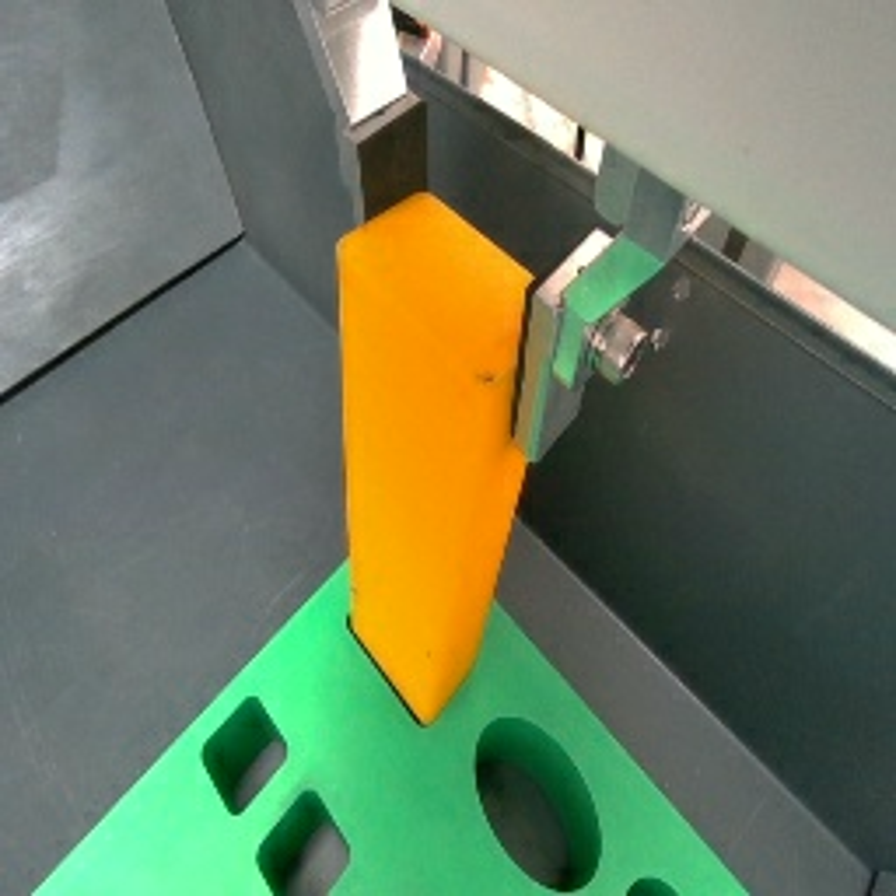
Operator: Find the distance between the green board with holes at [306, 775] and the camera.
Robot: 215 millimeters
